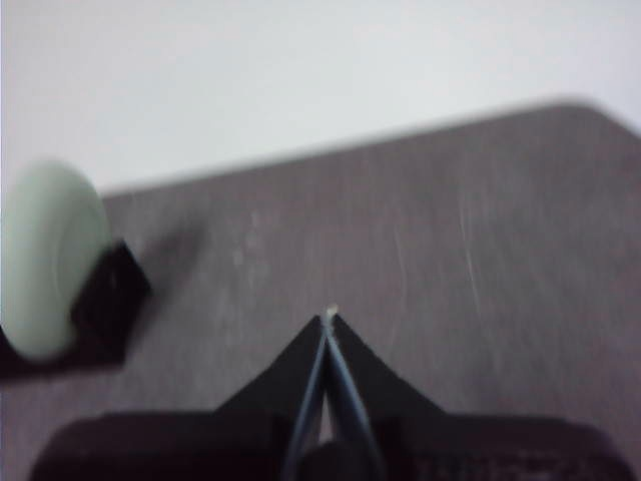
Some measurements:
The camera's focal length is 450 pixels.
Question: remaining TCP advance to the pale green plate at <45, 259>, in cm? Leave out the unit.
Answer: 21.8

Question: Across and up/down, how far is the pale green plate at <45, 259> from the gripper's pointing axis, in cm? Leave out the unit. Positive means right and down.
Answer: [-22.6, 7.4]

